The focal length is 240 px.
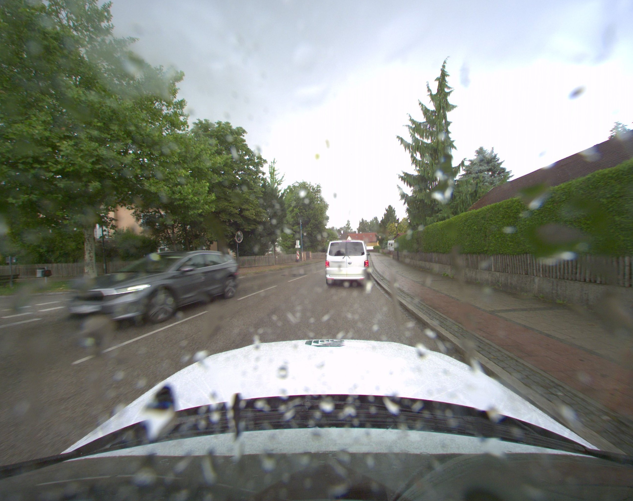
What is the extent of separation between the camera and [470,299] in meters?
6.02

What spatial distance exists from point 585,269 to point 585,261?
0.16 metres

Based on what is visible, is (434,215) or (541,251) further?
(434,215)

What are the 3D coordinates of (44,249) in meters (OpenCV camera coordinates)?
(-17.12, -0.06, 15.35)

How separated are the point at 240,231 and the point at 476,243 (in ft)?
56.3

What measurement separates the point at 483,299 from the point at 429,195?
10.8 metres

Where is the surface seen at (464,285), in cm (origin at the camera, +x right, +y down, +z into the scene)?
(496, 116, 789)

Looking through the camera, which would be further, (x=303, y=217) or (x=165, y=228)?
(x=303, y=217)

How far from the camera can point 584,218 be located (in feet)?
15.3

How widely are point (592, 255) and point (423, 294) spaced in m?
3.57

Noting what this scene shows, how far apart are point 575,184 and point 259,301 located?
8150 mm

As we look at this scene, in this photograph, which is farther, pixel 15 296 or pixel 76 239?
pixel 76 239

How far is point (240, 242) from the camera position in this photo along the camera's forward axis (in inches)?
790

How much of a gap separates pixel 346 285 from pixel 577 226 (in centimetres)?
669

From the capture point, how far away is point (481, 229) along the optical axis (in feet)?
26.3

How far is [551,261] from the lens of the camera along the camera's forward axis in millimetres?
5535

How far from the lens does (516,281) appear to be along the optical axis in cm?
647

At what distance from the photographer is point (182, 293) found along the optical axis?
6.06 meters

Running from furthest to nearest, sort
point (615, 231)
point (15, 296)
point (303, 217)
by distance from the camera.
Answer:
point (303, 217)
point (15, 296)
point (615, 231)

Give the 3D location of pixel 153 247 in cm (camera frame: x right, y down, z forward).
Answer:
(-1324, -26, 1963)

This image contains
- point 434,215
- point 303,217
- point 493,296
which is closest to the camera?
point 493,296

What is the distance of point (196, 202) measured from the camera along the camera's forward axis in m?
12.3

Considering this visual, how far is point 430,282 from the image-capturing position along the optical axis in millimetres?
8983
